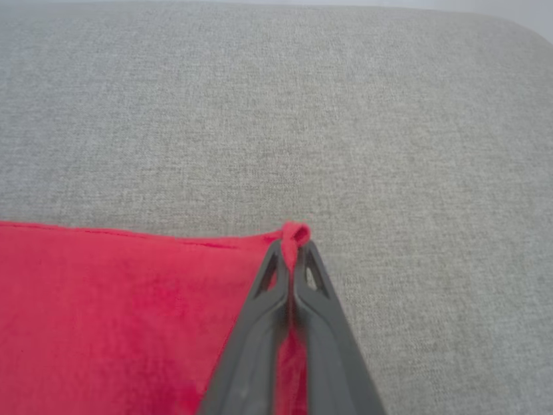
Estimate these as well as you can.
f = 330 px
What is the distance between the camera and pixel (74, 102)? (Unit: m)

I'd say 0.188 metres.

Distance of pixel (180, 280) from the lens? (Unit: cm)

13.5 centimetres from the camera.

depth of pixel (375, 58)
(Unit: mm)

It's about 225 millimetres away.

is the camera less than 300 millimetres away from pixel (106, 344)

yes

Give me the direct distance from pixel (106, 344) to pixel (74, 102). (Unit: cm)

The distance is about 13.2 centimetres.

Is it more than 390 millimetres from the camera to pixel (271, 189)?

no

